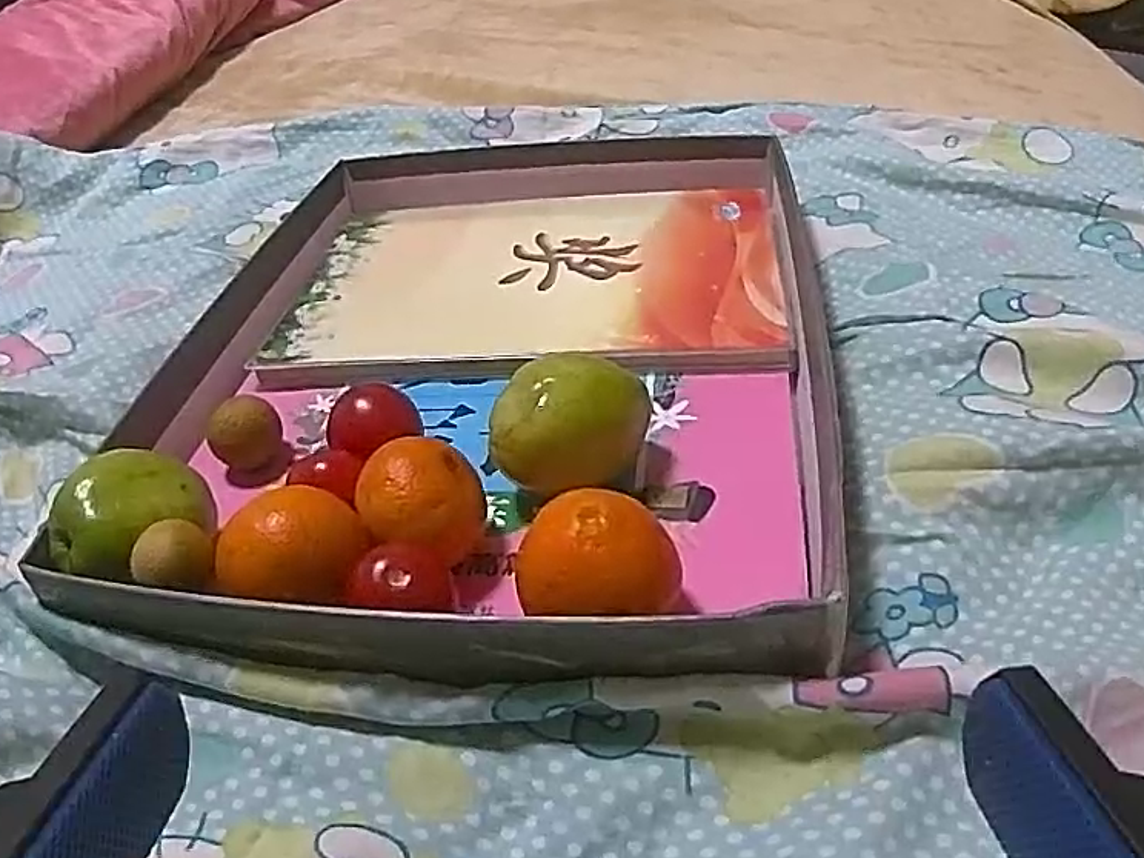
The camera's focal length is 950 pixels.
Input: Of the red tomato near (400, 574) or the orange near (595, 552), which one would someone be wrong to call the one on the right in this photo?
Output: The red tomato
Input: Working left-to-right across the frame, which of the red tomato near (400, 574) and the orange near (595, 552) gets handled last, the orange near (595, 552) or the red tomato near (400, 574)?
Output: The orange
